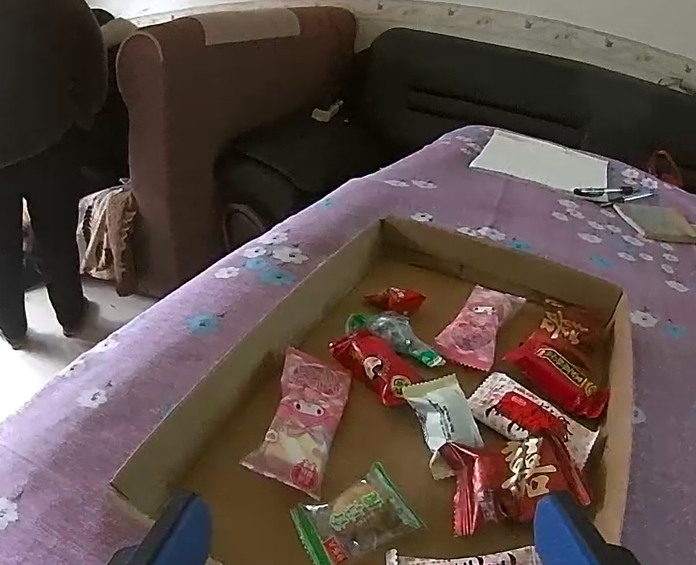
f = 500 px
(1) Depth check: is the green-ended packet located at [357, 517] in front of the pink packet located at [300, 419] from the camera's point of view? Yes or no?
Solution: yes
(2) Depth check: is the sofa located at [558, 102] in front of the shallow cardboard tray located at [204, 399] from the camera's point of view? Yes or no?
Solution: no
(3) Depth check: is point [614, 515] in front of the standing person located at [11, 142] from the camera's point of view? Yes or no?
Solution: yes
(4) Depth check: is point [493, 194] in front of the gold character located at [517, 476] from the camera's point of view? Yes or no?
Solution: no
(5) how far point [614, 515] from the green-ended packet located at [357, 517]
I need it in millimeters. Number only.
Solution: 116
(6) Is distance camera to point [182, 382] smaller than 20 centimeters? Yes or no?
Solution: no
